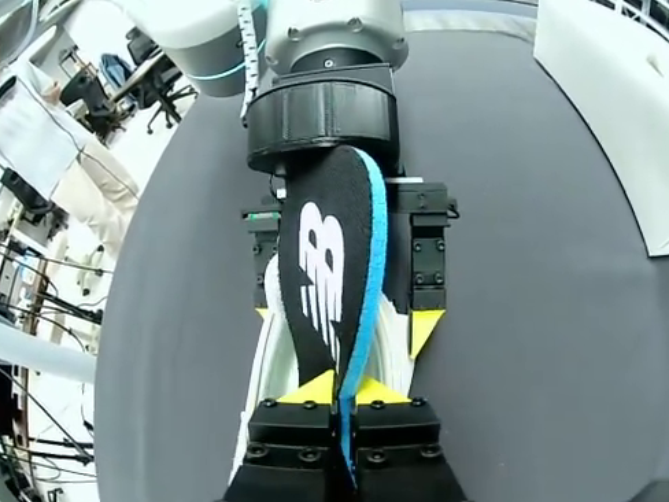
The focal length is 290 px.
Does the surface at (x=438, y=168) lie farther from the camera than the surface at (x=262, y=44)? Yes.
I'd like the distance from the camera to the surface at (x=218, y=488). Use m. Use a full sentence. The surface at (x=218, y=488) lies at roughly 0.179 m from the camera.
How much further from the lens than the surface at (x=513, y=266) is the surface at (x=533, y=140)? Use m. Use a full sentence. Behind the surface at (x=513, y=266), at a greater camera distance, sits the surface at (x=533, y=140), by 0.045 m.
